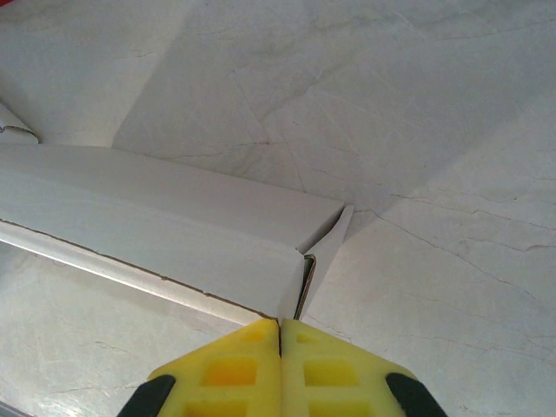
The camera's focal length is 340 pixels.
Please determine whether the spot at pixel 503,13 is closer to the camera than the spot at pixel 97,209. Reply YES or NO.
NO
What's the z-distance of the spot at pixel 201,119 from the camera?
Seen from the camera, the spot at pixel 201,119 lies at a depth of 0.251m.
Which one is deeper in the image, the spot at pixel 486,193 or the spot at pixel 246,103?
Of the spot at pixel 246,103 and the spot at pixel 486,193, the one farther from the camera is the spot at pixel 246,103.
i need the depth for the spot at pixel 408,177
Looking through the camera, the spot at pixel 408,177 is about 0.212m away.
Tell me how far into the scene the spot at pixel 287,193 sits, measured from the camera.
The distance between the lens and the spot at pixel 287,193 is 0.222m.
